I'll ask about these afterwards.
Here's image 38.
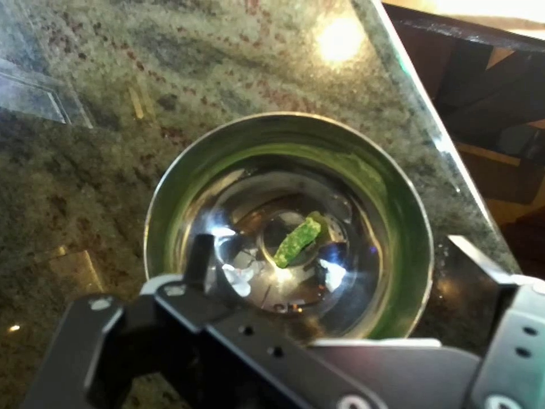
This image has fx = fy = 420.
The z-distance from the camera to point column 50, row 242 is 25.4cm.
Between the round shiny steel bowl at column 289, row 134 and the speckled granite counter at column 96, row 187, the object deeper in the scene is the speckled granite counter.
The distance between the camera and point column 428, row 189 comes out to 22.7cm.
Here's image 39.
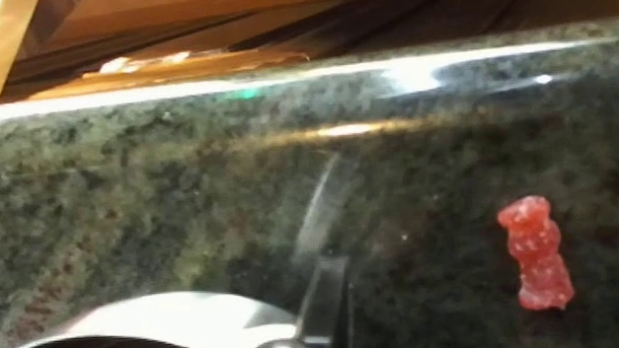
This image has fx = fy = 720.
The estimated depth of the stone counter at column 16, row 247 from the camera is 23.7cm.
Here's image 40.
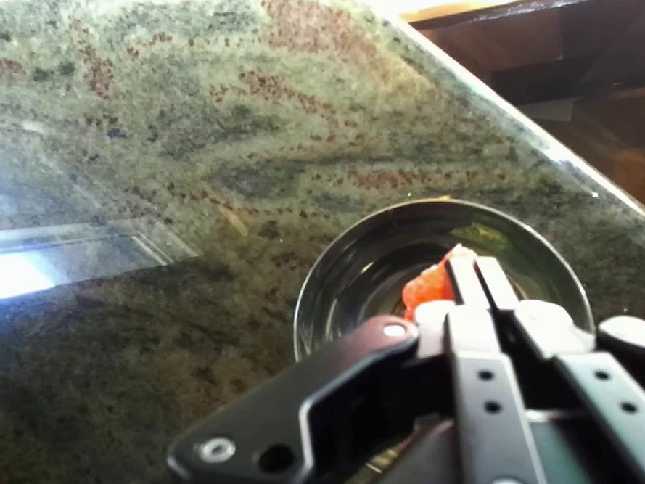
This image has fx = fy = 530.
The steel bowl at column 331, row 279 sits 24.8cm from the camera.
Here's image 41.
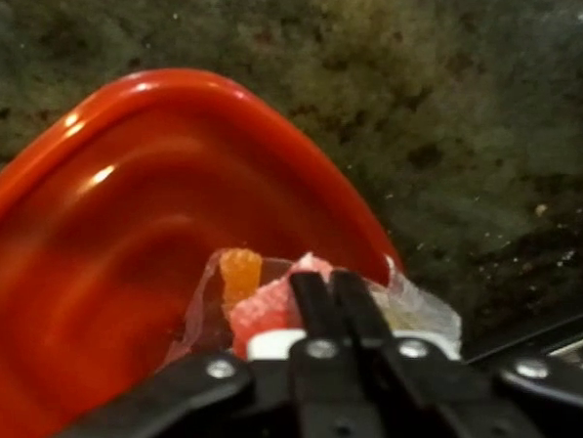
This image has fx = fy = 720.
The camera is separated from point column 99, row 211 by 21.9cm.
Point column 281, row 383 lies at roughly 12.5cm from the camera.
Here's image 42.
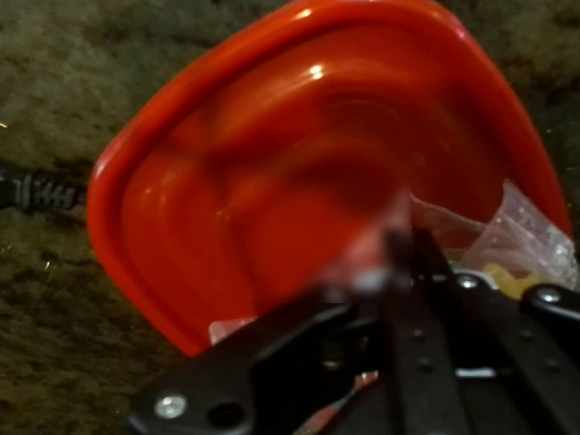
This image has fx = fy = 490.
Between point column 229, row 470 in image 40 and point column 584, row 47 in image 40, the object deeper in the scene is point column 584, row 47 in image 40.
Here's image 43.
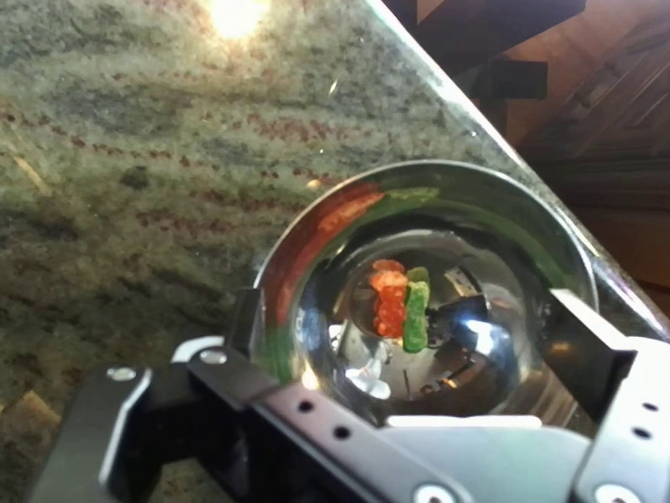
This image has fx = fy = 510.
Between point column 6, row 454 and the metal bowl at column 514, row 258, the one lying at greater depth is point column 6, row 454.
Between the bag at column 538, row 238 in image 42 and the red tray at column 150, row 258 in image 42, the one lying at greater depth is the red tray.
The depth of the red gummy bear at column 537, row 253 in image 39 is 17.3cm.
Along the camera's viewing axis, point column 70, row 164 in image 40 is 33.0cm out.
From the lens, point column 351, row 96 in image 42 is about 15.4cm away.
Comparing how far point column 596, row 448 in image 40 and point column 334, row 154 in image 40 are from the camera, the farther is point column 334, row 154 in image 40.
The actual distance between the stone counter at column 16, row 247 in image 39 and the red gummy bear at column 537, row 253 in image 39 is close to 15.9cm.
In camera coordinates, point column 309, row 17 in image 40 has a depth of 27.9cm.
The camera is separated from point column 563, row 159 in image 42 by 16.8cm.
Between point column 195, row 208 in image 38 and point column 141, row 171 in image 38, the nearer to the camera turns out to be point column 195, row 208 in image 38.
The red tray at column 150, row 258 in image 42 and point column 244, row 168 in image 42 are 5.2cm apart.
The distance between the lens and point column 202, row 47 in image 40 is 29.8cm.
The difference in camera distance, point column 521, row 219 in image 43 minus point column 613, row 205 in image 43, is -46.7cm.
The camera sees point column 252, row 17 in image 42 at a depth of 15.2cm.
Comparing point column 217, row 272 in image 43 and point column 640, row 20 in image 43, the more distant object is point column 640, row 20 in image 43.
